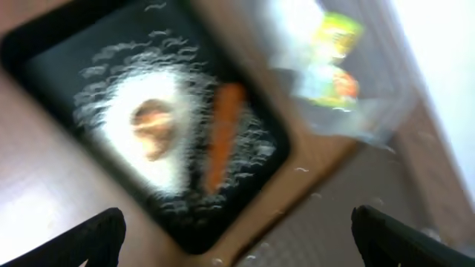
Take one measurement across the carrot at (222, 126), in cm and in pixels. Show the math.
True size ≈ 13.5 cm
Edges: (206, 190), (233, 84)
Size in pixels = √((233 - 206)² + (190 - 84)²) = 109 px
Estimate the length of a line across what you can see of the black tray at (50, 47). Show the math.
True size ≈ 19.5 cm
Edges: (93, 156), (212, 38)
Size in pixels = √((212 - 93)² + (156 - 38)²) = 168 px
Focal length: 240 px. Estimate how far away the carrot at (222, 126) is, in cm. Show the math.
Distance from the camera = focal length · true size / size in pixels = 240 · 13.5 / 109 = 29.7 cm
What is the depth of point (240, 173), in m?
0.320
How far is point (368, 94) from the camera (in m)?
0.439
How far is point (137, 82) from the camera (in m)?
0.267
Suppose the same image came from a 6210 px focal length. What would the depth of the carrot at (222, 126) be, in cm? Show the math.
Distance from the camera = focal length · true size / size in pixels = 6210 · 13.5 / 109 = 769.1 cm
